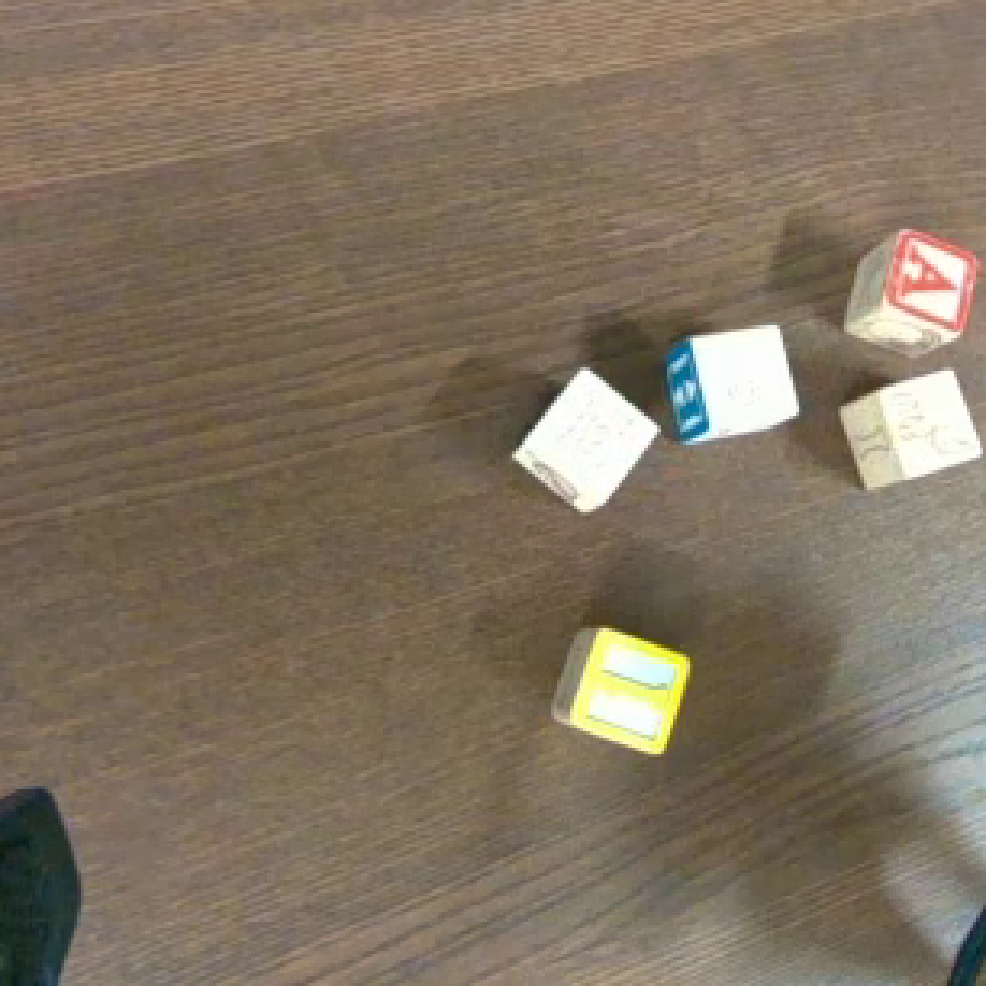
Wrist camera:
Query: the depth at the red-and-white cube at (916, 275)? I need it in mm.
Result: 351 mm
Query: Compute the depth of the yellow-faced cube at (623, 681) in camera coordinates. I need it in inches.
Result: 12.1 in
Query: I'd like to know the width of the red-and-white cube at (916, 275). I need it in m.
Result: 0.038 m
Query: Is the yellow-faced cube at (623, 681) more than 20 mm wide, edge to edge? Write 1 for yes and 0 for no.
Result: 1
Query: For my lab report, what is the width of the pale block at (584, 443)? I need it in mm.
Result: 30 mm
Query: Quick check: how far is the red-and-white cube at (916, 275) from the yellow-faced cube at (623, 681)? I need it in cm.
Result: 16.8 cm
